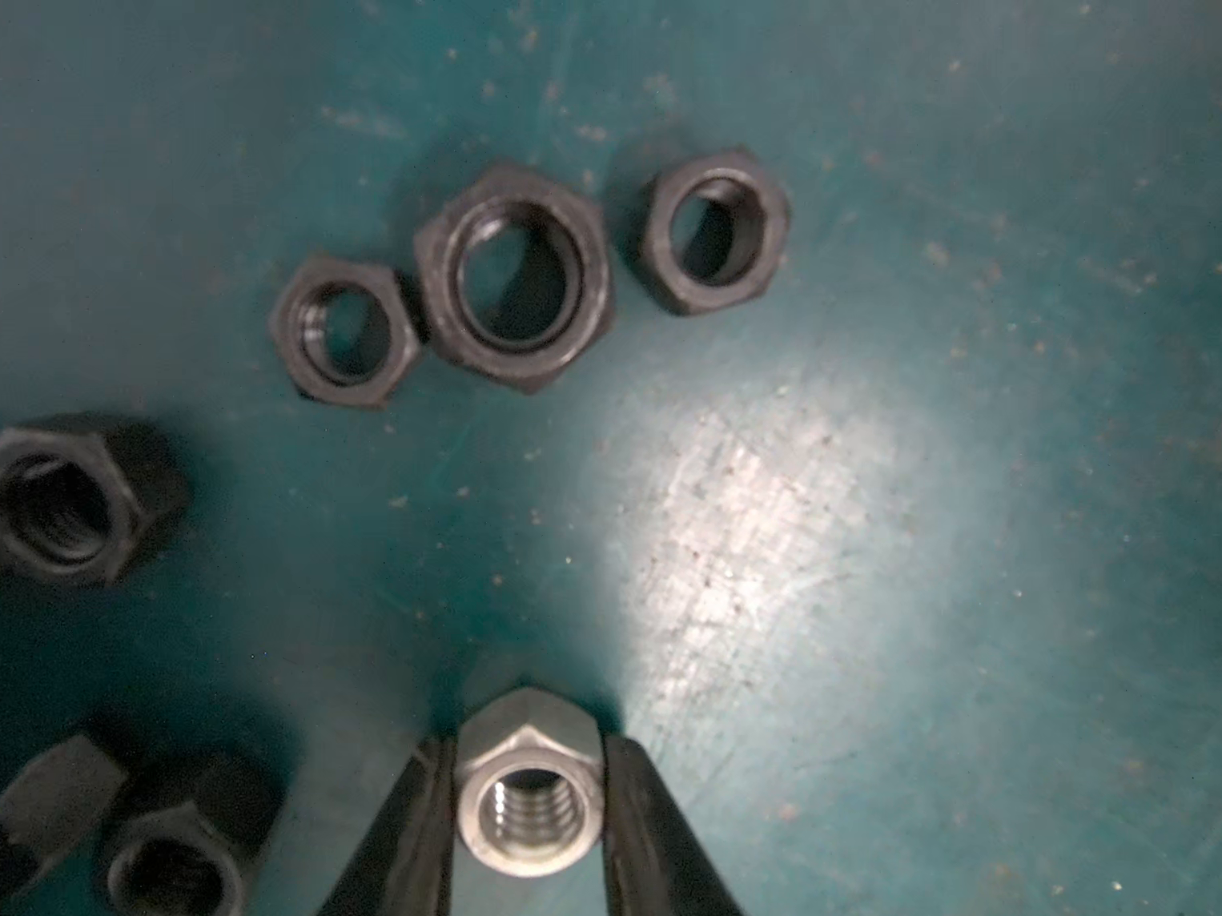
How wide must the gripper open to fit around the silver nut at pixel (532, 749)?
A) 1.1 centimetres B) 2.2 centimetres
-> B
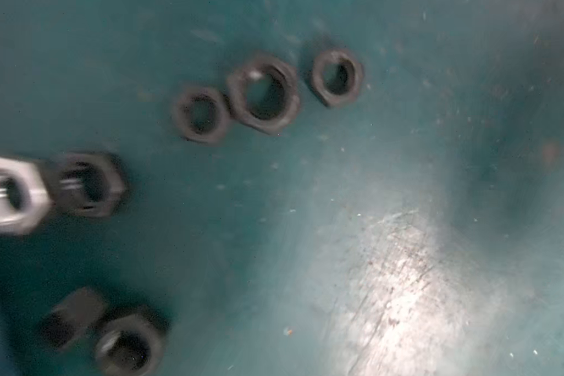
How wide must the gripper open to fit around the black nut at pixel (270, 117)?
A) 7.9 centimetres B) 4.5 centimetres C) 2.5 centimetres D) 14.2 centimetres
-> C
